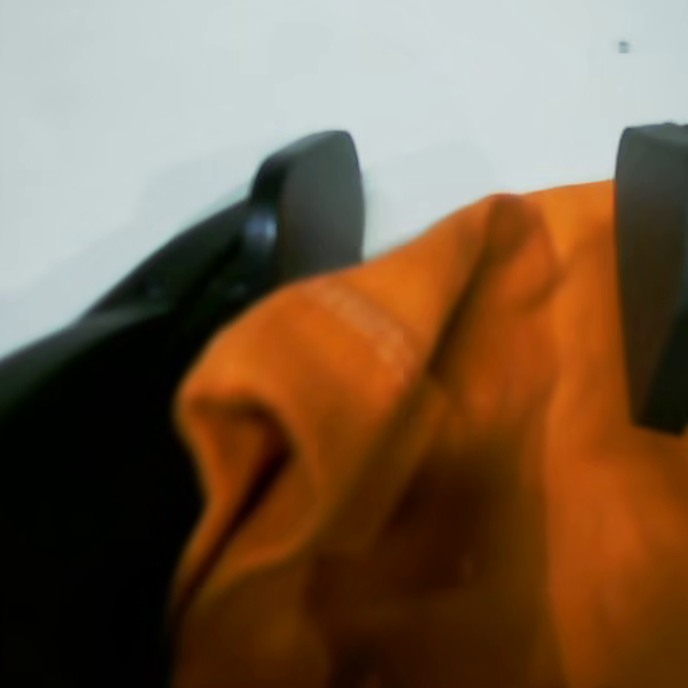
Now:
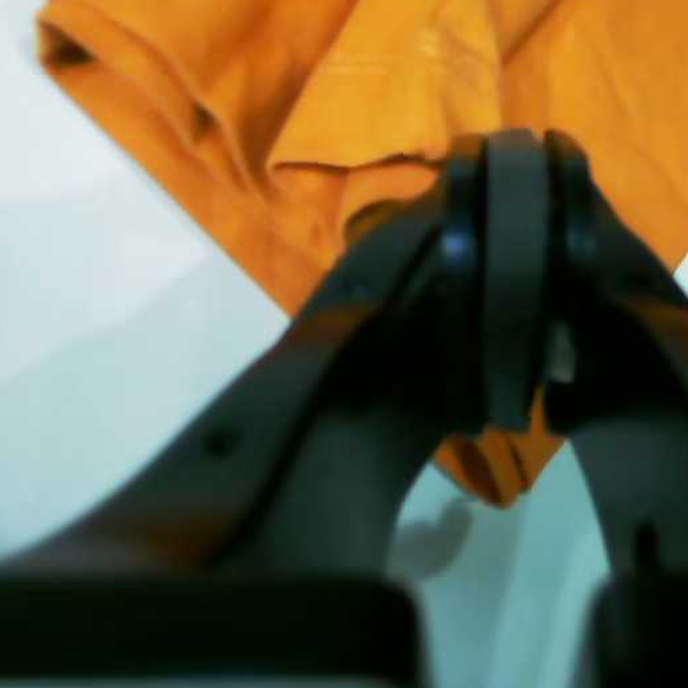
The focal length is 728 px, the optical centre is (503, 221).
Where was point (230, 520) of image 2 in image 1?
on the gripper
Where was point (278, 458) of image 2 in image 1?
on the gripper
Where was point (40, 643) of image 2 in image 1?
on the gripper
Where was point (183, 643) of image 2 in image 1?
on the gripper
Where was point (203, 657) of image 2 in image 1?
on the gripper
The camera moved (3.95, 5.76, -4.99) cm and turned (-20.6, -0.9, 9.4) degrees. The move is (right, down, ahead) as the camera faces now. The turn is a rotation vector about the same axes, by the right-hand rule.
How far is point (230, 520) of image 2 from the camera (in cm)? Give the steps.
In image 1: it moves with the camera, so can't triangulate
Depth by eye: about 5.7 cm
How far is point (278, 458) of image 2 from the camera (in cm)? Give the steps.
In image 1: it moves with the camera, so can't triangulate
Depth by eye: about 6.4 cm
